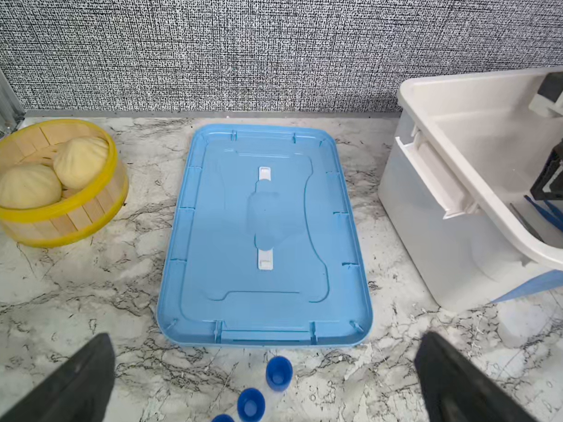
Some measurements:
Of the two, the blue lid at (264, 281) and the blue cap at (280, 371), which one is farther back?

The blue lid

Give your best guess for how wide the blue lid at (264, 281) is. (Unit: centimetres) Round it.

25 centimetres

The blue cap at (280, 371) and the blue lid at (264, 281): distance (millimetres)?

192 millimetres

